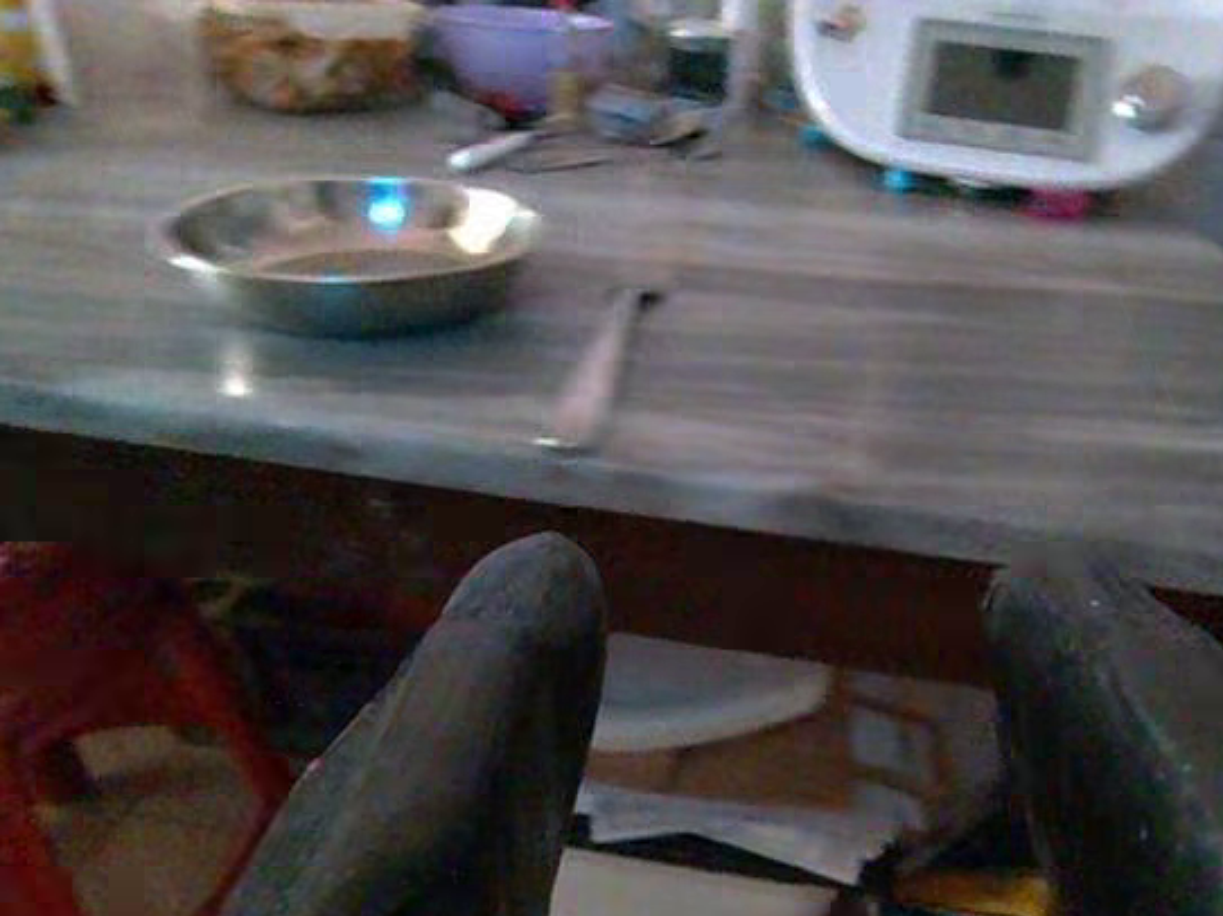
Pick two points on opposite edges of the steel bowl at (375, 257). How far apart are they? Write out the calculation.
True size: about 12.1 cm
Edge pixels: (165, 257), (520, 257)
Size in pixels = 520 - 165 = 355 px
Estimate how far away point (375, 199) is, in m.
0.388
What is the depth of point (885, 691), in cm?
81.8
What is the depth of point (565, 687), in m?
0.080
